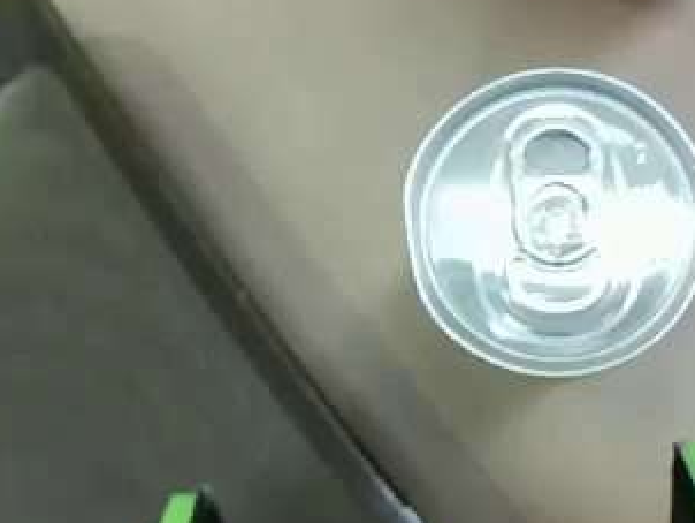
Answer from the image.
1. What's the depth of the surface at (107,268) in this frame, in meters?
0.240 m.
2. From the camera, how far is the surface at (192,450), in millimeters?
I'd say 229 mm.
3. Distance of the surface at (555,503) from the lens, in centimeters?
Estimated at 23.1 cm.
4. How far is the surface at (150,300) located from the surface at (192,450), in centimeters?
Roughly 4.4 cm in a straight line.
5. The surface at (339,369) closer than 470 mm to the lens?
yes
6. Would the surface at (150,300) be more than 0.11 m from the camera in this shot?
yes
